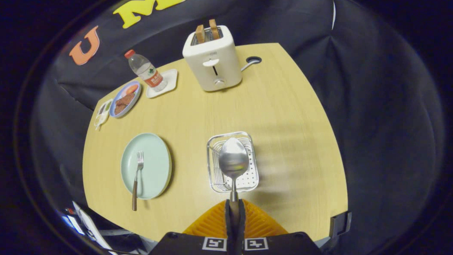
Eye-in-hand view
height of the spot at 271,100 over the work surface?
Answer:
0.0 inches.
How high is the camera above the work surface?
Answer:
11.9 inches.
